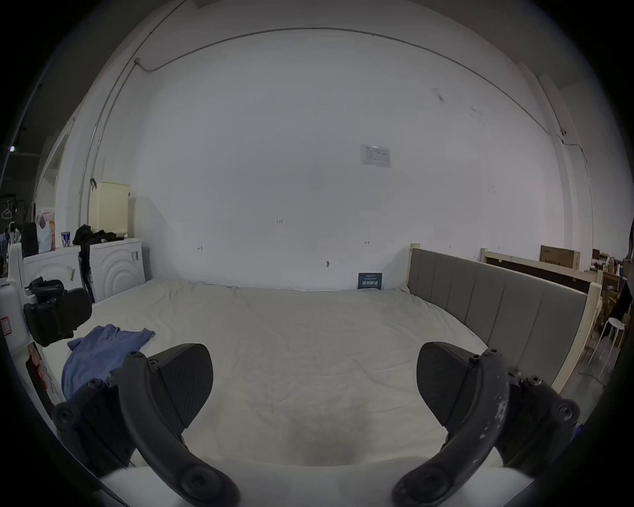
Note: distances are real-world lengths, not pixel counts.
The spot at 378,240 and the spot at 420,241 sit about 35 centimeters from each other.
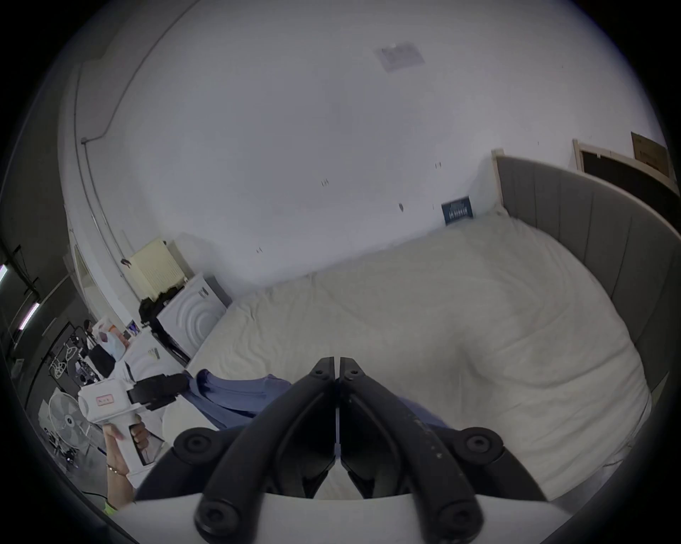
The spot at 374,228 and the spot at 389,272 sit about 36 centimeters from each other.
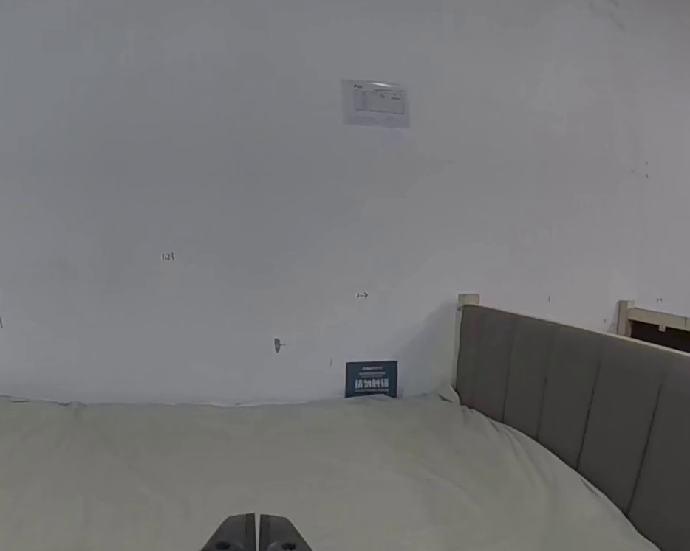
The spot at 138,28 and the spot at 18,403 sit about 133 centimeters from each other.
